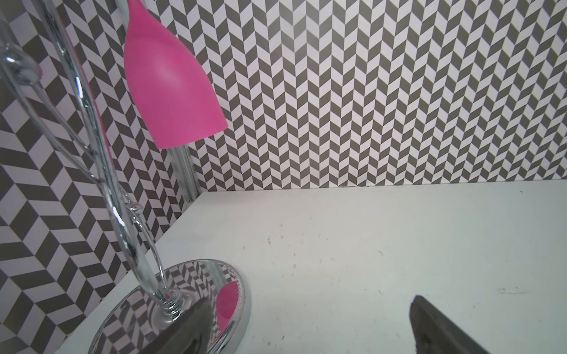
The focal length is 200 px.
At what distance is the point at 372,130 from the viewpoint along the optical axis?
469 mm

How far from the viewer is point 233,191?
527 mm

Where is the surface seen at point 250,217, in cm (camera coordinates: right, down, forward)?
(-10.6, 5.5, 42.1)

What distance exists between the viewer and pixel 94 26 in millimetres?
334

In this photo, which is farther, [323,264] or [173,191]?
[173,191]

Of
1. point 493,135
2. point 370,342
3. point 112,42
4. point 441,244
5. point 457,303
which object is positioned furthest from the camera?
point 493,135

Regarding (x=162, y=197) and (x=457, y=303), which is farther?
(x=162, y=197)

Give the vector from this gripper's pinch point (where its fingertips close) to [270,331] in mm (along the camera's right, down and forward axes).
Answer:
(-36, 99, 130)

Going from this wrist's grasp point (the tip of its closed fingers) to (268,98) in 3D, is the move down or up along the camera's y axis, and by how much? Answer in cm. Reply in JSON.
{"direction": "up", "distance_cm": 24.4}

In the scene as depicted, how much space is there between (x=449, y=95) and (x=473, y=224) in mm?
260

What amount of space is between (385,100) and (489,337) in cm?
40.6

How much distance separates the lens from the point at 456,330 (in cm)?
6.5

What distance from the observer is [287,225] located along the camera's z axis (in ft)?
1.284

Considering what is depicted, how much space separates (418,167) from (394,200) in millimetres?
121

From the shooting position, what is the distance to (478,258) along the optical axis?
0.303m

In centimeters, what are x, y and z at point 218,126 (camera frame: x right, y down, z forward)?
(-9.6, -7.0, 23.0)

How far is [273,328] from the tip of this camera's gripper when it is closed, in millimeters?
168

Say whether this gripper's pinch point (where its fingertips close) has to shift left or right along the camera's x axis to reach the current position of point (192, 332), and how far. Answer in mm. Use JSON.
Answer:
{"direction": "left", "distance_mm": 50}

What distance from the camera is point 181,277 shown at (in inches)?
10.67

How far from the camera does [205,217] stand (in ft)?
1.390

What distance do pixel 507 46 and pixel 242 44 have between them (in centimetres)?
52.3

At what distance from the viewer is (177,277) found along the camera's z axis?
272 millimetres

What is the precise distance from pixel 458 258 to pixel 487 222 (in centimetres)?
14.1

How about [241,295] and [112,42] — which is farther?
[112,42]

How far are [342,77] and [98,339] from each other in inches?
20.96

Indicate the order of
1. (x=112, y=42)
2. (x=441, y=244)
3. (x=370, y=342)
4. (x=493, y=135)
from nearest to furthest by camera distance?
(x=370, y=342)
(x=441, y=244)
(x=112, y=42)
(x=493, y=135)

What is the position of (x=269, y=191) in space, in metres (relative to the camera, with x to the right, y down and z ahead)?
(-0.083, 0.003, 0.521)
